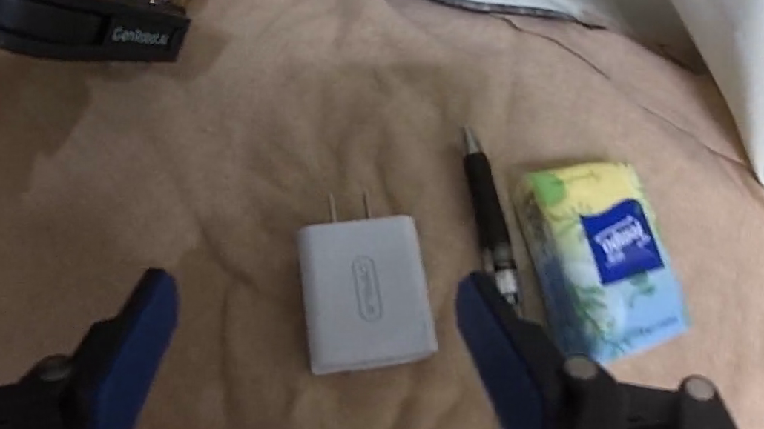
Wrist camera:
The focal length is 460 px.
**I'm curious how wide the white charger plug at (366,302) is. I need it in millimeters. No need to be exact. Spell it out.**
thirty-seven millimetres

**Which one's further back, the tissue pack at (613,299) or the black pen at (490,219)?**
the black pen

